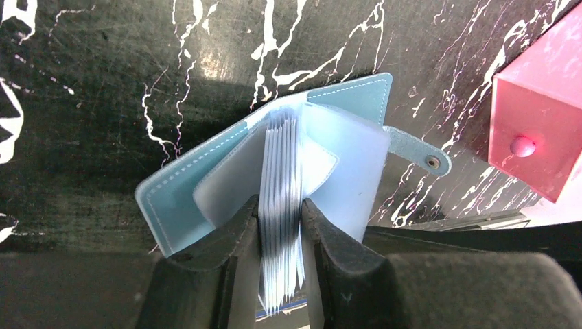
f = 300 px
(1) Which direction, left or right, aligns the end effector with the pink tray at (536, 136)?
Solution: Right, judging by the image.
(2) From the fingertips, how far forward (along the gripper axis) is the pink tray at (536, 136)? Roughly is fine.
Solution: About 10 centimetres.
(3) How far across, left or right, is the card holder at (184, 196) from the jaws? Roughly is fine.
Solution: Probably 5 centimetres left.
